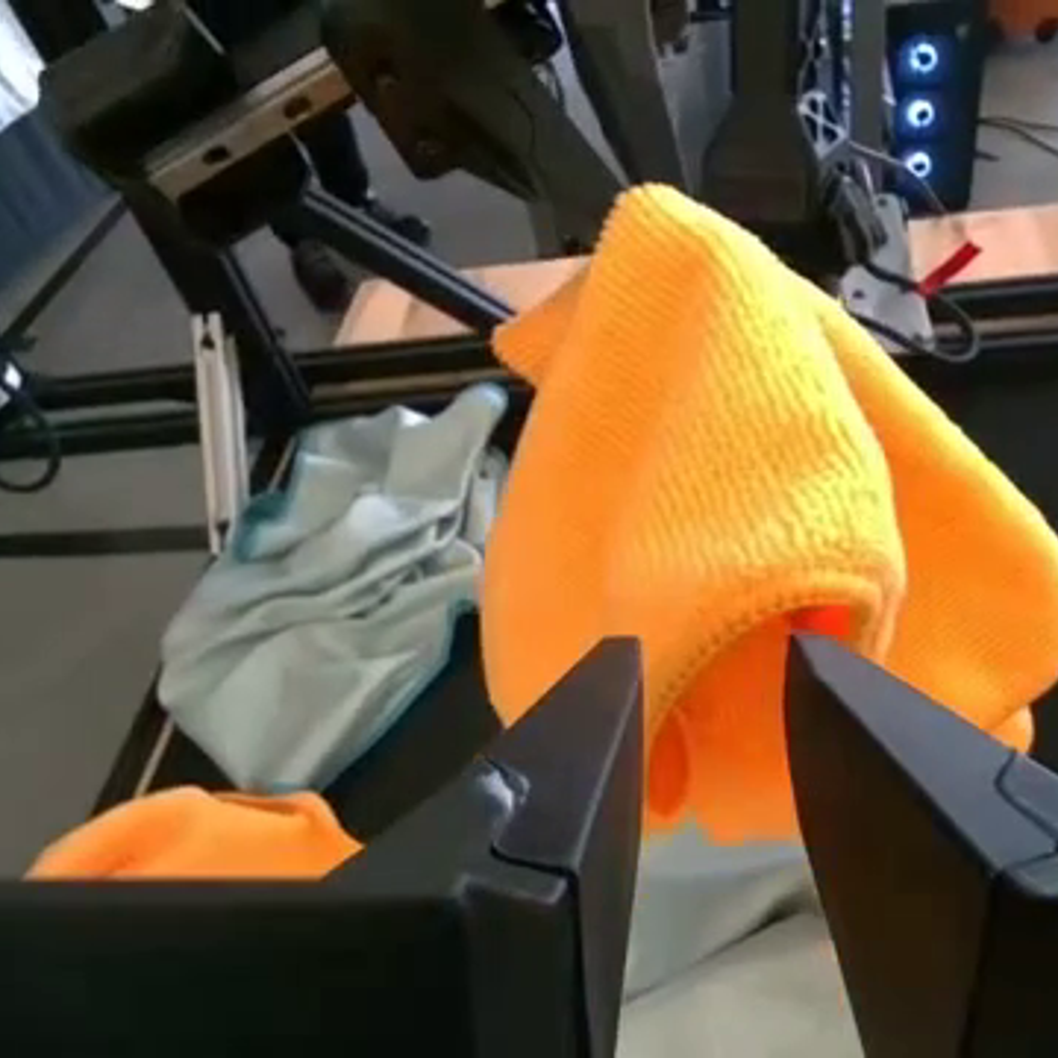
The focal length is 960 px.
(1) Quick one: depth of the orange cloth at <195, 836>?
Options: 41.1 cm | 78.8 cm
Solution: 41.1 cm
(2) Need the pale blue towel's length.
Options: 27.5 cm | 40.9 cm
Solution: 27.5 cm
